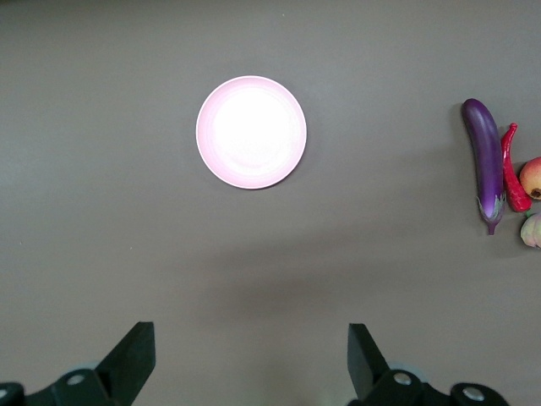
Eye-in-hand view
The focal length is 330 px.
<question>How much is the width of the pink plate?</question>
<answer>~0.196 meters</answer>
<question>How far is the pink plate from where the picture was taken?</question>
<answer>~0.597 meters</answer>
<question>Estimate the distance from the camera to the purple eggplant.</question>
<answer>~0.555 meters</answer>
